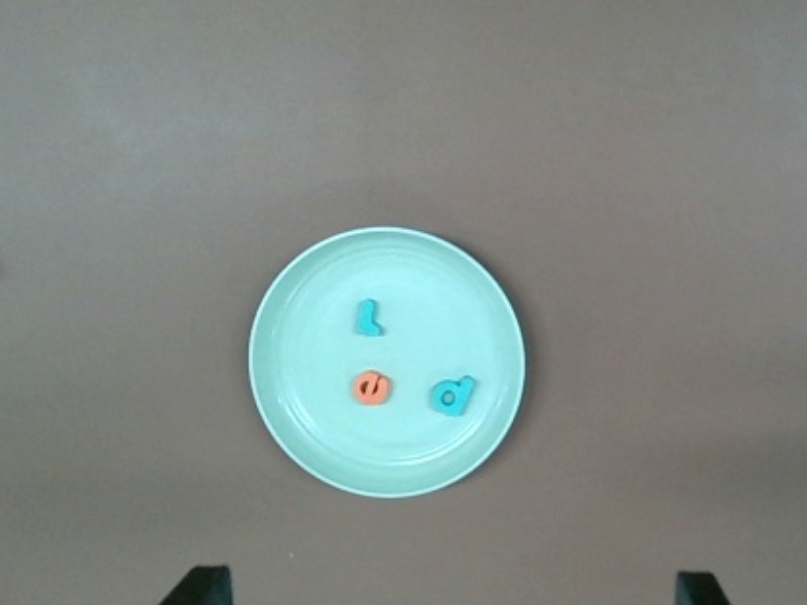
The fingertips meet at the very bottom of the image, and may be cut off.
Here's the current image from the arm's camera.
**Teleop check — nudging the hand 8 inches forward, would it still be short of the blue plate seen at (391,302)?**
Yes

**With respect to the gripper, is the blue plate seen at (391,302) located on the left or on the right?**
Left

